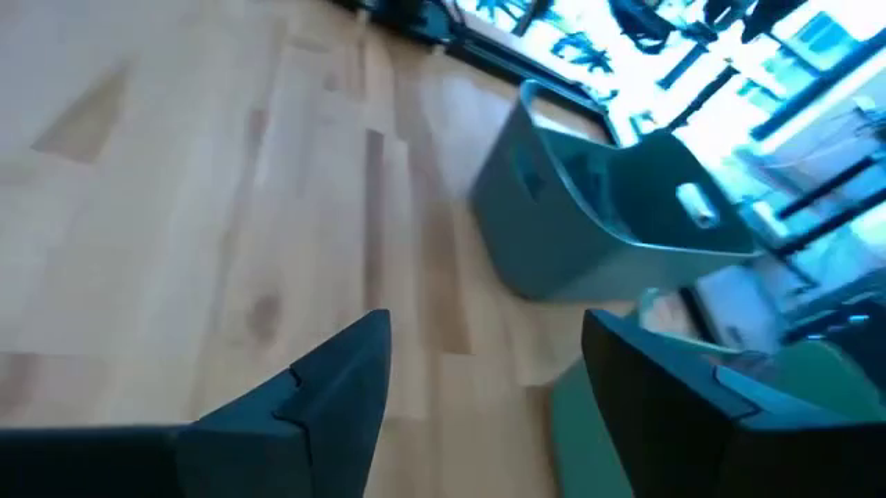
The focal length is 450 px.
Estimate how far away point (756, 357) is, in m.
0.383
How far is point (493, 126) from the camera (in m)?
0.574
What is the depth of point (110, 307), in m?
0.243
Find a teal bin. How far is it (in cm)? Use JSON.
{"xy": [613, 241], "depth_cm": 31.9}
